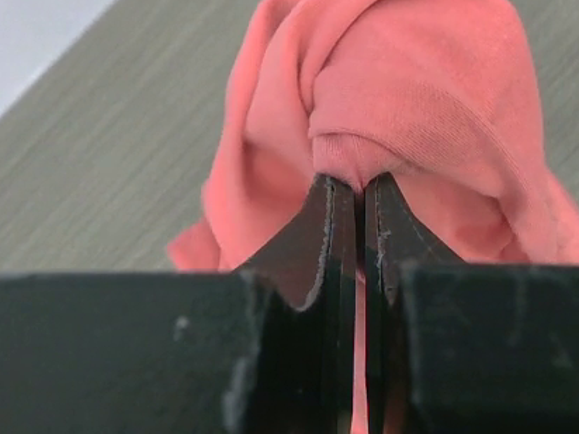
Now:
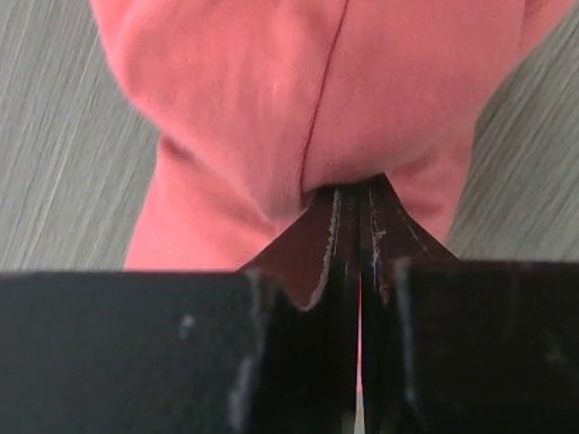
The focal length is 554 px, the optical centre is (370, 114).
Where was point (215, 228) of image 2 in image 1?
hidden
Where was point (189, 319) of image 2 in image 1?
on the gripper
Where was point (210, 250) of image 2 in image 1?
hidden
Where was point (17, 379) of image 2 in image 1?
on the gripper
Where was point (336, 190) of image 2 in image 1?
on the gripper
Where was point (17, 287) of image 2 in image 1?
on the gripper
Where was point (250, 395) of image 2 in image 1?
on the gripper
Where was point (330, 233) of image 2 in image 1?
on the gripper
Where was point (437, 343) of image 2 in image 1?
on the gripper
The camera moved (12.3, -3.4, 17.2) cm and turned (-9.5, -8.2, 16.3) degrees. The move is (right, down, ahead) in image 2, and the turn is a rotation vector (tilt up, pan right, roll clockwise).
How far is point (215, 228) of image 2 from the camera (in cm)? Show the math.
In image 1: hidden, so can't triangulate
Estimated depth ≈ 17.3 cm
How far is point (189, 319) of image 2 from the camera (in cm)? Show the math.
In image 1: it moves with the camera, so can't triangulate
Estimated depth ≈ 3.2 cm
